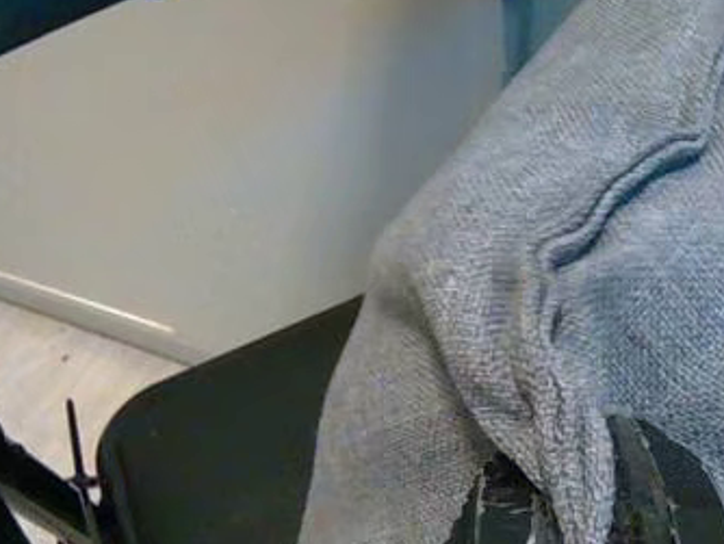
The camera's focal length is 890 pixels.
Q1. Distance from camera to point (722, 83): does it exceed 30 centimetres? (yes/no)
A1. no

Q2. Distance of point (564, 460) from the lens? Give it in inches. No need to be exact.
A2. 4 inches

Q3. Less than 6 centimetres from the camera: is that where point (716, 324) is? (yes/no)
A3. no

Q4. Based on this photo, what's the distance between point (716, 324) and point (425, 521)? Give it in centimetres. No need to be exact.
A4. 5 centimetres

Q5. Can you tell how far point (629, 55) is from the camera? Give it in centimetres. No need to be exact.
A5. 15 centimetres

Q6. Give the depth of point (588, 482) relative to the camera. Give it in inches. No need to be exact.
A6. 3 inches

